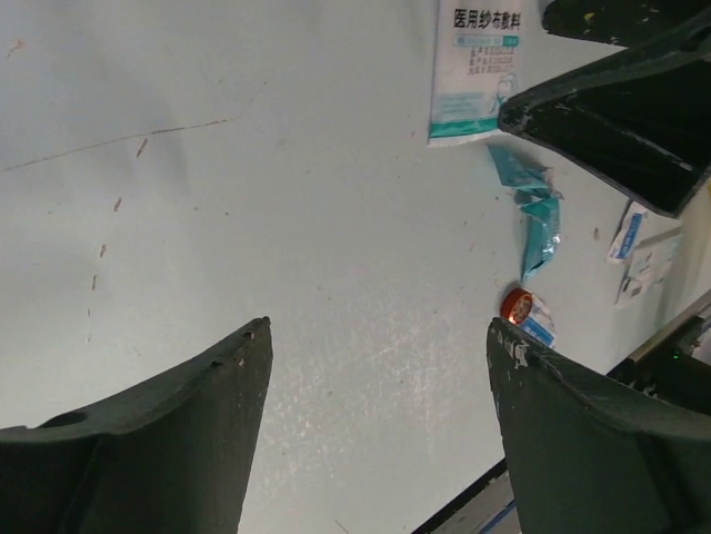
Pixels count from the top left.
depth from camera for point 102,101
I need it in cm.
14.2 cm

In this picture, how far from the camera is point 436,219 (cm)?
24.1 cm

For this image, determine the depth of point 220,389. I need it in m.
0.104 m

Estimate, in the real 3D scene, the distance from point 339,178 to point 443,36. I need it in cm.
7.7 cm

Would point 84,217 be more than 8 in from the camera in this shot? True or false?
false

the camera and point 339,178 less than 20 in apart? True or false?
true

